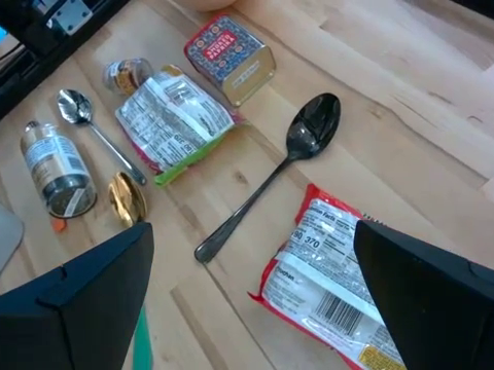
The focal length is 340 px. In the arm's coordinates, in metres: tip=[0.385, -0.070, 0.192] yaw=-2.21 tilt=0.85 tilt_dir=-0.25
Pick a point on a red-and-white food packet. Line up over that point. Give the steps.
Red-and-white food packet: at (312, 289)
Going straight down, the gripper lands at: (332, 289)
Gap right in the image ~ -0.015 m
Gap up in the image ~ 0.001 m
Image right, in the arm's axes = (cos(yaw), sin(yaw)) = (cos(-2.21), sin(-2.21)) = (-0.597, -0.803)
Image up, in the arm's axes = (-sin(yaw), cos(yaw)) = (0.803, -0.597)
Move = gap right * image right + gap up * image up = -0.015 * (-0.597, -0.803) + 0.001 * (0.803, -0.597) = (0.010, 0.011) m
New position = tip + move = (0.385, -0.070) + (0.010, 0.011) = (0.395, -0.059) m
Distance to move = sqrt(0.010**2 + 0.011**2) = 0.015 m
Lined up already (within 0.02 m)? 0.015 < 0.02, so yes
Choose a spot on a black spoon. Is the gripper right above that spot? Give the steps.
Black spoon: at (315, 123)
Going straight down, the gripper lands at: (332, 289)
Gap right in the image ~ 0.002 m
Gap up in the image ~ 0.147 m
Image right, in the arm's axes = (cos(yaw), sin(yaw)) = (cos(-2.21), sin(-2.21)) = (-0.597, -0.803)
Image up, in the arm's axes = (-sin(yaw), cos(yaw)) = (0.803, -0.597)
Move = gap right * image right + gap up * image up = 0.002 * (-0.597, -0.803) + 0.147 * (0.803, -0.597) = (0.117, -0.089) m
New position = tip + move = (0.385, -0.070) + (0.117, -0.089) = (0.502, -0.159) m
Distance to move = sqrt(0.117**2 + (-0.089)**2) = 0.147 m
Lined up (within 0.02 m)? 0.147 >= 0.02, so no
